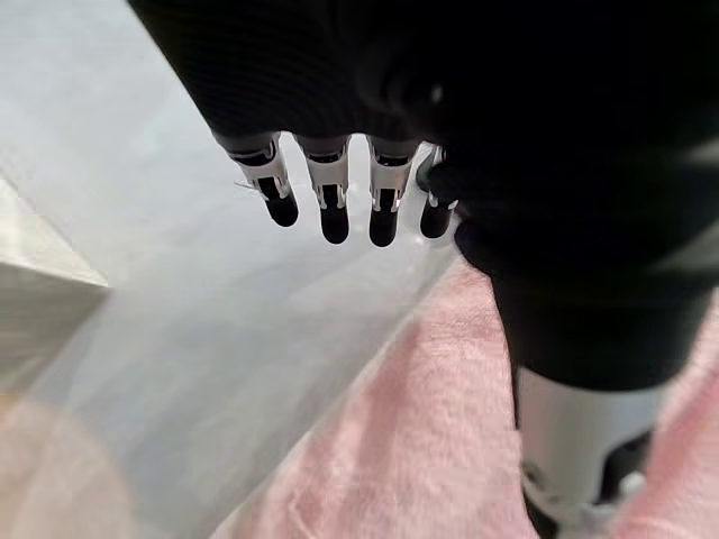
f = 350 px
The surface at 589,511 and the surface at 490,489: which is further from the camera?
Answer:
the surface at 490,489
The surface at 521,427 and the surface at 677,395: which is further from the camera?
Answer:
the surface at 677,395
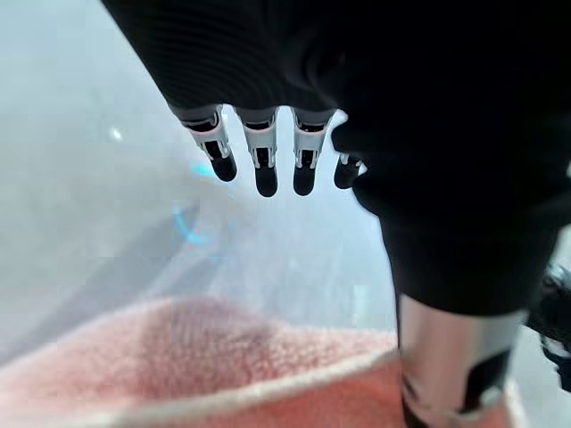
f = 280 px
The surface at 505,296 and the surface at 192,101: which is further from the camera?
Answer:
the surface at 192,101
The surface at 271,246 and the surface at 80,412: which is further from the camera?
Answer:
the surface at 271,246
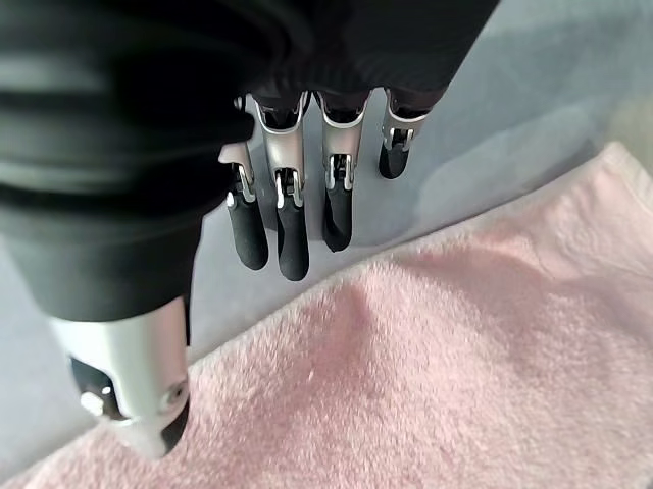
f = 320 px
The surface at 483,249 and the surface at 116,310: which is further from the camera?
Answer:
the surface at 483,249
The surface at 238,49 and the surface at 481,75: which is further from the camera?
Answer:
the surface at 481,75
